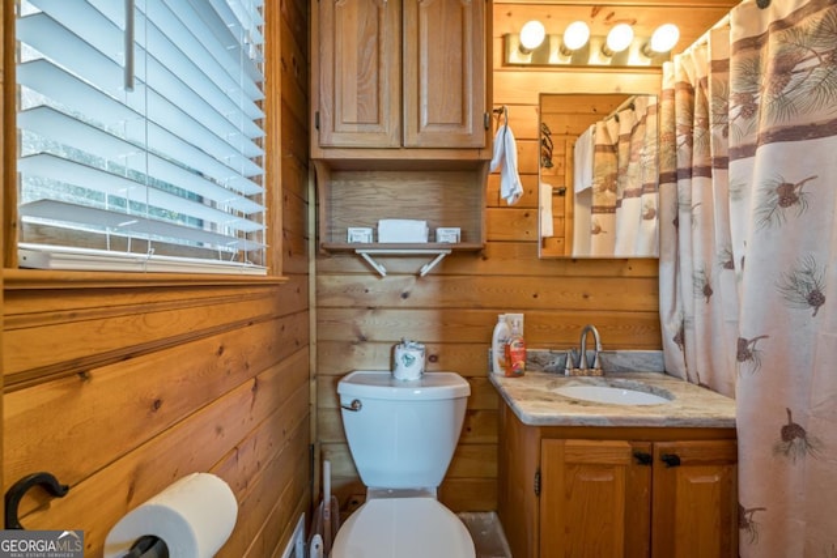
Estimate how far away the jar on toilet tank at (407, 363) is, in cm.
151.9
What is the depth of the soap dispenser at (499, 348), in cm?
156.1
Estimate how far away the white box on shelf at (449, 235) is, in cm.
152.4
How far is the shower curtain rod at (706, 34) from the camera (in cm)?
131.3
